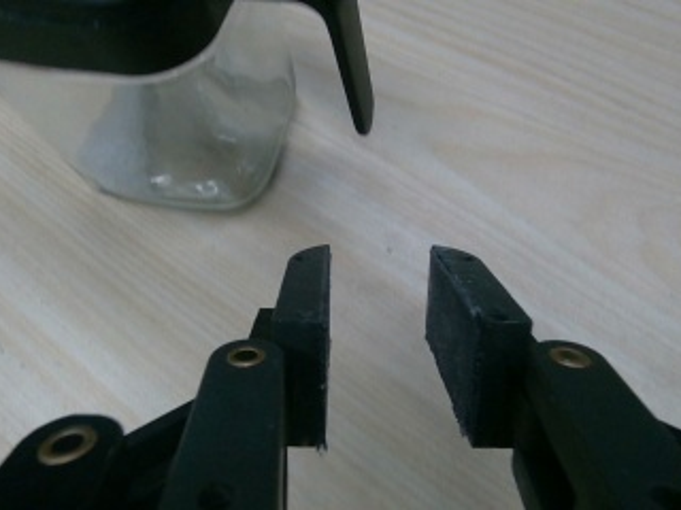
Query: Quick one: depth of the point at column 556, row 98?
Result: 181 mm.
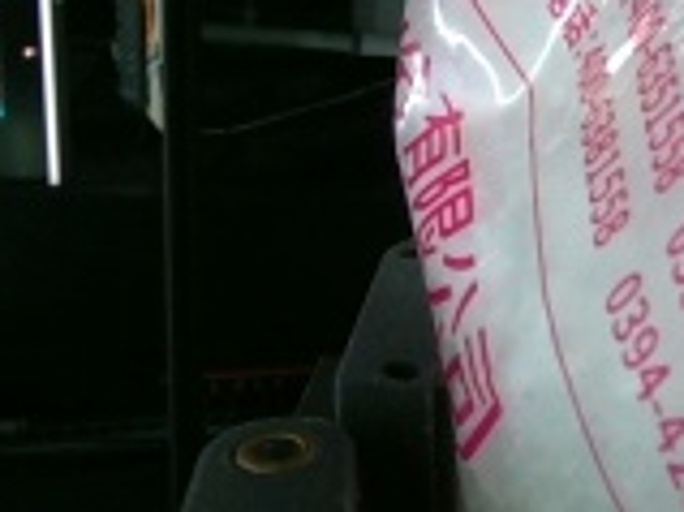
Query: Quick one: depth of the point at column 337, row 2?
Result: 1956 mm.
